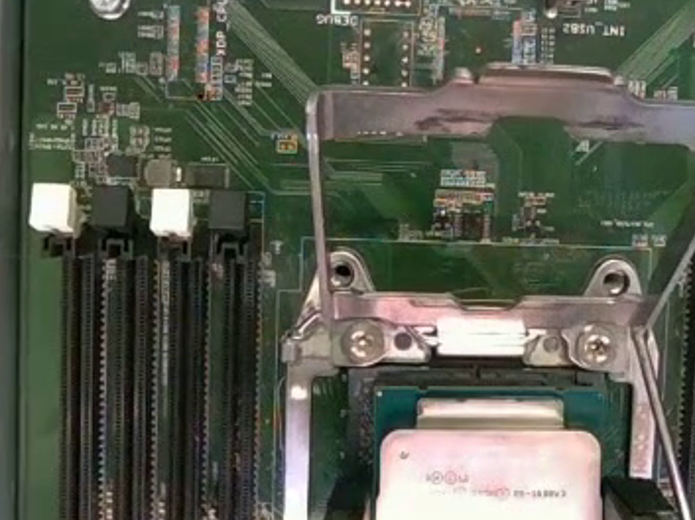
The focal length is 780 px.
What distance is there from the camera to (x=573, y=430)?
151mm

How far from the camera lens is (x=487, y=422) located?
153mm

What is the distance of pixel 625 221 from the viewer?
0.517 feet

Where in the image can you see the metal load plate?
[520, 105]

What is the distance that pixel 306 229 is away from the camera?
161 mm

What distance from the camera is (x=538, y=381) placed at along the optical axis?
0.512ft

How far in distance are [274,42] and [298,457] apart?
0.084 m

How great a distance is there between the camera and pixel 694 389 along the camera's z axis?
0.520ft

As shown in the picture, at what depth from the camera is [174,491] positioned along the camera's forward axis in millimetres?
166

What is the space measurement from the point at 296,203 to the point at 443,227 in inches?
1.20

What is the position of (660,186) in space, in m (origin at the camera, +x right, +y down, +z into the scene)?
(0.065, -0.015, 0.156)

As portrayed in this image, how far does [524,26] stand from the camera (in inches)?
6.07

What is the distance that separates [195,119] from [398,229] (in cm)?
4.6

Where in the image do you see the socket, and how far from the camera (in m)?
[445, 377], 0.157 m

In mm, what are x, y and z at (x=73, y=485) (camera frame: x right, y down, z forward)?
(-54, 45, 167)

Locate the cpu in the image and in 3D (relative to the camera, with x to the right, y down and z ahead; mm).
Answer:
(489, 515), at (27, 49, 150)

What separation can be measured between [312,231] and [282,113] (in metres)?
0.025
